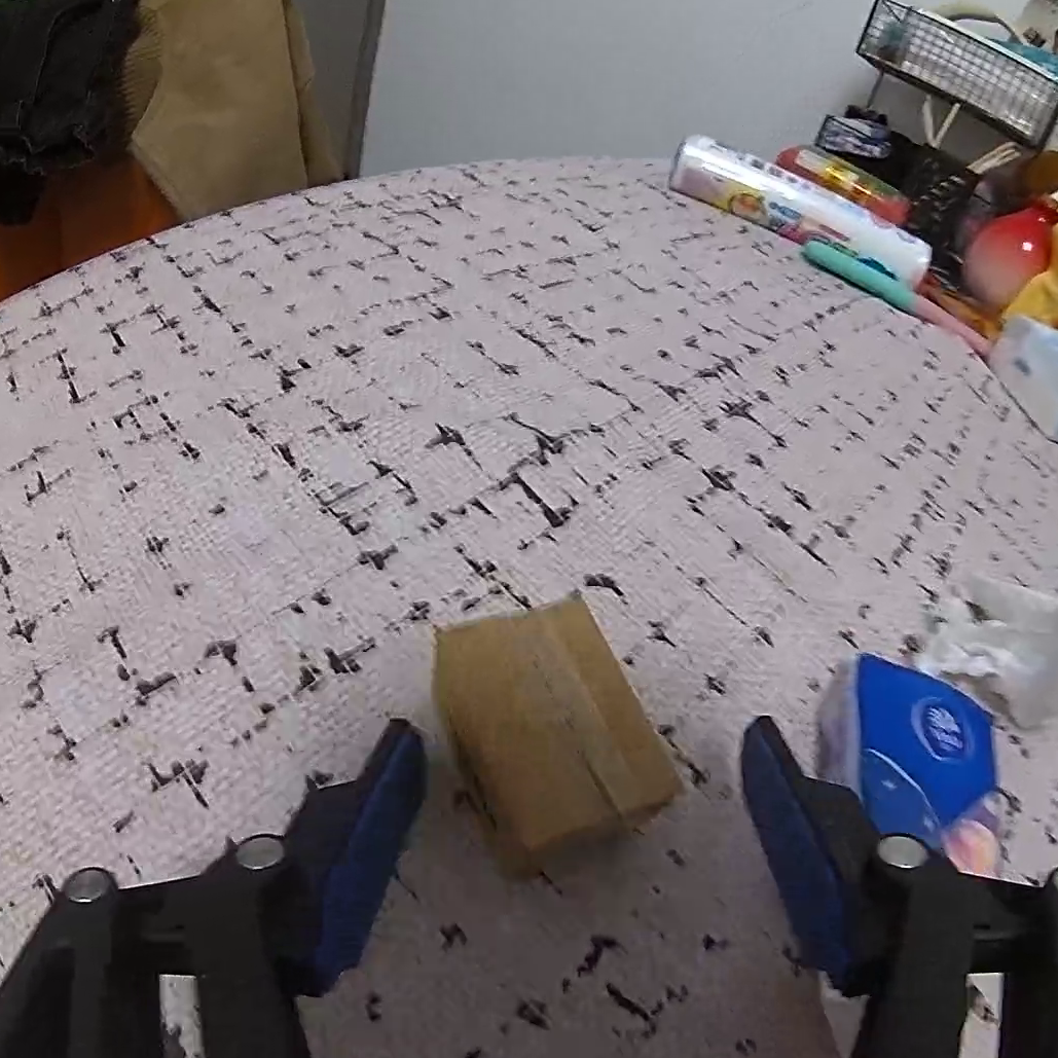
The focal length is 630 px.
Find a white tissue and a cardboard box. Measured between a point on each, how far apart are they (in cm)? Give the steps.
White tissue: pixel (1055, 656), depth ≈ 14.7 cm
Cardboard box: pixel (558, 749), depth ≈ 10.8 cm
Difference across the image ≈ 14.5 cm
Depth difference = 14.7 - 10.8 = 3.9 cm
Straight-line distance = sqrt(difference across the image^2 + depth difference^2) = sqrt(14.5^2 + 3.9^2) = 15.0 cm
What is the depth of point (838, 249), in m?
0.389
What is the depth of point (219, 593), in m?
0.136
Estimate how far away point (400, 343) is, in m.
0.211
